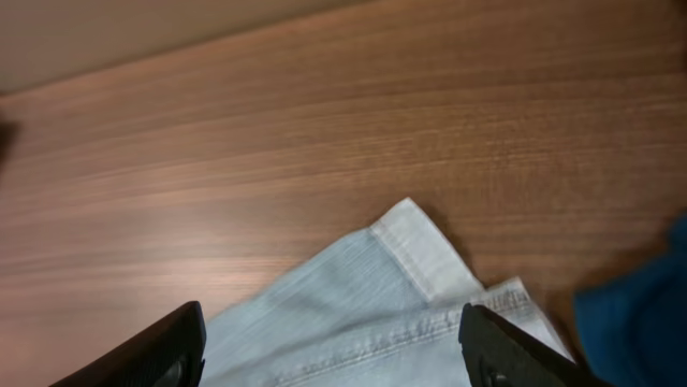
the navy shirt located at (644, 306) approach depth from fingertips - 6.9 centimetres.
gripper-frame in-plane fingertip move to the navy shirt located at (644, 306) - Right: 15.9 centimetres, down: 5.8 centimetres.
